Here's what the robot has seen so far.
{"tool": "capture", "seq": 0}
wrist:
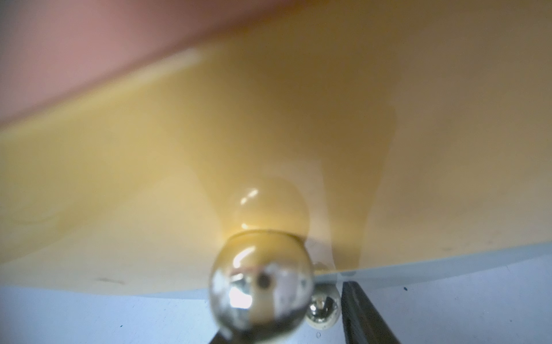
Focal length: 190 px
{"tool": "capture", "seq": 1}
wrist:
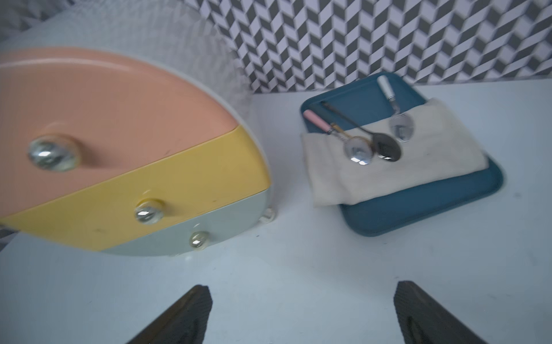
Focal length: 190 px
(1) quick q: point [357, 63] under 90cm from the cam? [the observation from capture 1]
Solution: Yes.
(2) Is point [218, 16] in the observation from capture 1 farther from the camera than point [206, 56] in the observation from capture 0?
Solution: Yes.
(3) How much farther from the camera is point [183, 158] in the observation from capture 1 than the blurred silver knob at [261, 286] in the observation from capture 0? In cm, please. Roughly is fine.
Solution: 10cm.
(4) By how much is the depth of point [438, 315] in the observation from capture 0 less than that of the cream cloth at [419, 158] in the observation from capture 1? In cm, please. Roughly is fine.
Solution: 16cm.
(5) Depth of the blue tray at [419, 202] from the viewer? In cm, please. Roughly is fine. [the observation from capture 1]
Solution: Approximately 27cm.
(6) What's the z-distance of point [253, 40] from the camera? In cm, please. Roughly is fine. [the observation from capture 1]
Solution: Approximately 43cm.
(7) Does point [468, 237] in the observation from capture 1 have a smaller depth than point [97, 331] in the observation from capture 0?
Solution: No.
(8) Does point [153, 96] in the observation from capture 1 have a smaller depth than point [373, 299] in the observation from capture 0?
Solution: Yes.
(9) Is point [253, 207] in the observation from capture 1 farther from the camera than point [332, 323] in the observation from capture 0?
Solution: Yes.
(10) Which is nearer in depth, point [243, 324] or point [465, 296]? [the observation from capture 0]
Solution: Point [243, 324].
